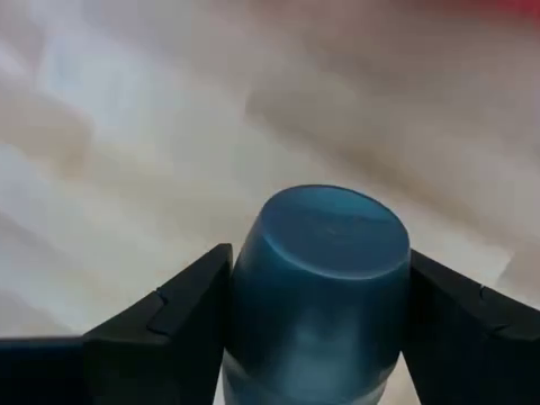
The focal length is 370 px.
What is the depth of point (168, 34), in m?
0.195
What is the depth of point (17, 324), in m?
0.246
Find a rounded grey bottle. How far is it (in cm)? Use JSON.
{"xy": [320, 276], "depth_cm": 7.0}
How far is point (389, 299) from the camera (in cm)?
7.6
